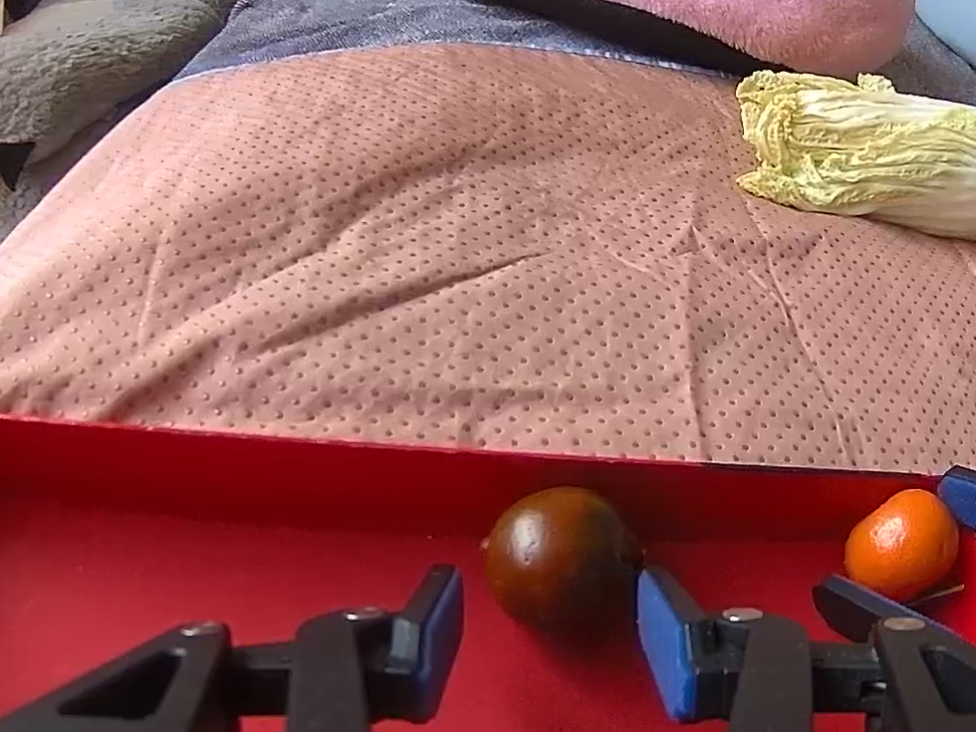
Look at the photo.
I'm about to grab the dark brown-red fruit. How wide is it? About 39 mm across.
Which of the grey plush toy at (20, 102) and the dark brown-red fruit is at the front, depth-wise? The dark brown-red fruit is closer to the camera.
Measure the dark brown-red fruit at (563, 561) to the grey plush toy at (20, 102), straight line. About 638 mm.
